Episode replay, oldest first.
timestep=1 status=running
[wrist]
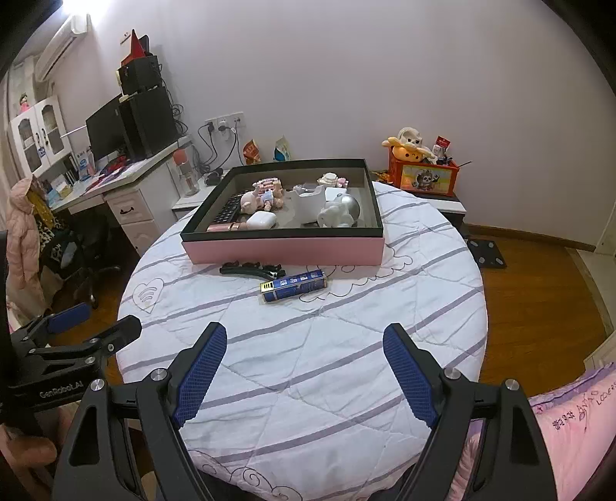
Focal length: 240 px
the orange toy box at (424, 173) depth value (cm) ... 93.6
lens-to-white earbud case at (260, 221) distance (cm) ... 36.3
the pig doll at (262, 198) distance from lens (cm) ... 40.4
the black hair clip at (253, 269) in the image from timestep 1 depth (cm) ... 31.2
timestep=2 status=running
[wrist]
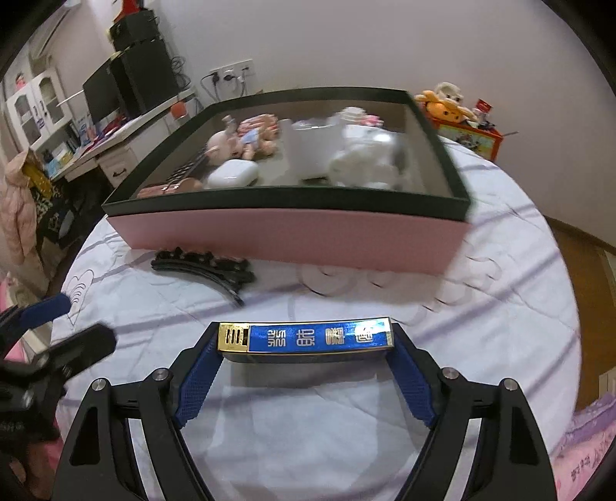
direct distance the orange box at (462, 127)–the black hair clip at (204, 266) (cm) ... 95.8
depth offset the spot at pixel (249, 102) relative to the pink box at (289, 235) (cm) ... 13.5
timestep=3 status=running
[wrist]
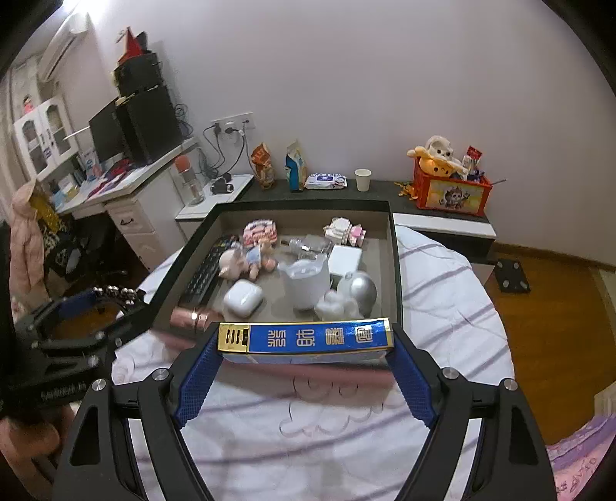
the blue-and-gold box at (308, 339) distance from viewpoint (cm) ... 9.8
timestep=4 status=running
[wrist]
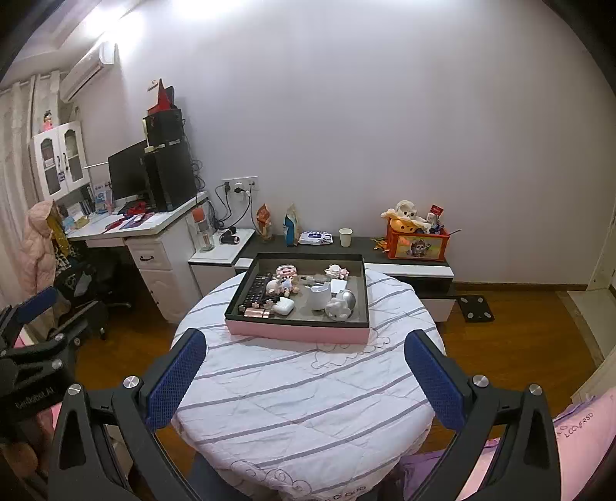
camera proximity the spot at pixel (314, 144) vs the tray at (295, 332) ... tray at (295, 332)
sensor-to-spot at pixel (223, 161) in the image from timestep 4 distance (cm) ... 131.0
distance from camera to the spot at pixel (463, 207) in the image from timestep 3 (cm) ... 81.9
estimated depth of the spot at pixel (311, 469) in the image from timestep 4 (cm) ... 24.0
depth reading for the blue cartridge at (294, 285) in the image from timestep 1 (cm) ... 27.8
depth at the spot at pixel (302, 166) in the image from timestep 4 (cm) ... 126.4
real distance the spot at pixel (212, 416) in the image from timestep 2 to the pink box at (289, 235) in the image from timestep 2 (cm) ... 11.3
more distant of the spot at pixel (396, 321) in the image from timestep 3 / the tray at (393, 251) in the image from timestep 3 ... tray at (393, 251) in the image from timestep 3
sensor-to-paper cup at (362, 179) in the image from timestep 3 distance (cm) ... 98.0
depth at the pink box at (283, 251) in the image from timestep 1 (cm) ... 30.5
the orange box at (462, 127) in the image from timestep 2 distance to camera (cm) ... 62.6
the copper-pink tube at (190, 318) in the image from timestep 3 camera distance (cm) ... 23.1
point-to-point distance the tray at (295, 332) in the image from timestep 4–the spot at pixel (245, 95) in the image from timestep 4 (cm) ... 128.7
